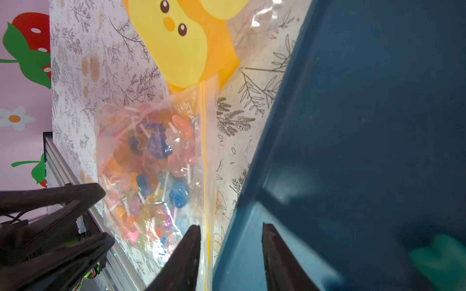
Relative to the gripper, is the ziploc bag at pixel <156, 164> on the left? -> yep
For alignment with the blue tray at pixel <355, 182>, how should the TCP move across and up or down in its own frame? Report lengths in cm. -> right by 6.5 centimeters and up by 3.2 centimeters
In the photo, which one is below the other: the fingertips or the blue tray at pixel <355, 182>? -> the fingertips
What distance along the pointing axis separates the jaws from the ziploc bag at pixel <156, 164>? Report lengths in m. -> 0.071 meters
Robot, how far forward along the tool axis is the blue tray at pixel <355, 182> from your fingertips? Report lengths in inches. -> 0.2 inches
